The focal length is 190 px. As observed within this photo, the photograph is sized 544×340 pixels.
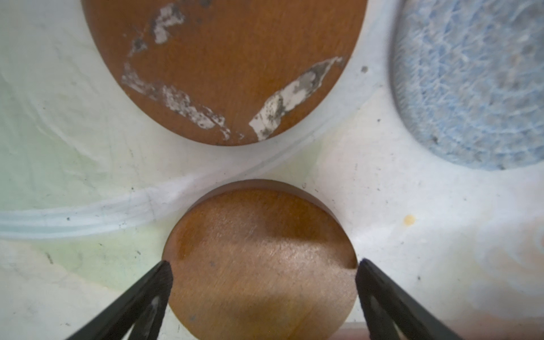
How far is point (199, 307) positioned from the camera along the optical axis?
11.4 cm

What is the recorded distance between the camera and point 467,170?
0.096 m

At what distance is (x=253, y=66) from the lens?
77mm

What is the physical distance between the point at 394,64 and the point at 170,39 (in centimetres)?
9.3

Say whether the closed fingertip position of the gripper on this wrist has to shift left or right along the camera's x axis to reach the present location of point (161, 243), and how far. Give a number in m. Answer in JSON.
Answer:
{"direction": "left", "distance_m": 0.062}

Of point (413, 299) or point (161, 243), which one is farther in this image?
point (161, 243)

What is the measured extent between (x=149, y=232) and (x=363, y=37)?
145mm

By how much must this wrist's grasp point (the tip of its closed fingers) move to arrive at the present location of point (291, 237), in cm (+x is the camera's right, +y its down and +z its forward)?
(1.4, -1.6, 0.4)

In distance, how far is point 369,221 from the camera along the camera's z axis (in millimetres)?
106

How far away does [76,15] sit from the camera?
0.083 meters

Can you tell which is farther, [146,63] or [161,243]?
[161,243]

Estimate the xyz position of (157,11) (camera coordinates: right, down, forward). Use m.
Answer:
(-0.041, -0.054, 0.073)

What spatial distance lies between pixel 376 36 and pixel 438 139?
0.051 m

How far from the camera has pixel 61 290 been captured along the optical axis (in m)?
0.127

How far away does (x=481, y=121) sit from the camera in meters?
0.083

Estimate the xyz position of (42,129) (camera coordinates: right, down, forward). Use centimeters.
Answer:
(-11.3, -1.6, 9.7)

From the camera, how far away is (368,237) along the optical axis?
109 mm

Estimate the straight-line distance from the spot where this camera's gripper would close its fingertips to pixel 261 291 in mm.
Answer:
24

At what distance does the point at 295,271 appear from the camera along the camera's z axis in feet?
0.341

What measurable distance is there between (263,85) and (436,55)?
0.234 ft

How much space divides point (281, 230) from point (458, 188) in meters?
0.094

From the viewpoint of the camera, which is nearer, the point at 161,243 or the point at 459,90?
the point at 459,90

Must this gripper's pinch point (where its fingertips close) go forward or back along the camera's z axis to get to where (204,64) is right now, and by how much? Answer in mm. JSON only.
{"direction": "back", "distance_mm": 17}

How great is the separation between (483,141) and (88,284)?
0.233 metres

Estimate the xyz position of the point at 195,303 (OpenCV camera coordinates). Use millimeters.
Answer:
(-41, 77, 113)
